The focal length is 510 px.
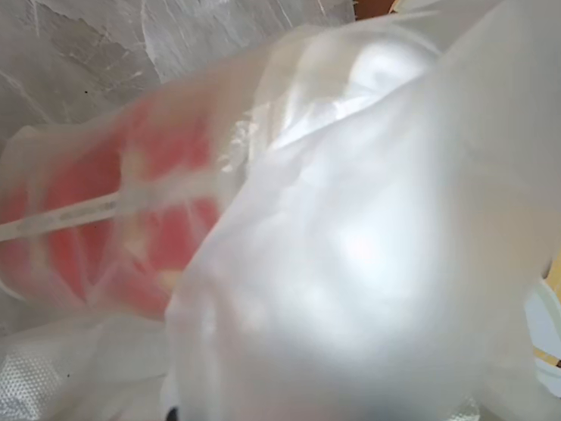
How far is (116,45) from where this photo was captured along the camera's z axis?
0.32 m

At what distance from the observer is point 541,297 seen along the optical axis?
2.282 feet

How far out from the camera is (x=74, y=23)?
0.29m

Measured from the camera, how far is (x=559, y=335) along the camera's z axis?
0.68m

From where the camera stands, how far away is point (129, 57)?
33.1 cm

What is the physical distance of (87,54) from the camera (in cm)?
29.6

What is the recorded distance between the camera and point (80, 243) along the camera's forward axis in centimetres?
17.7

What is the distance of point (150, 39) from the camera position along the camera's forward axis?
0.35m
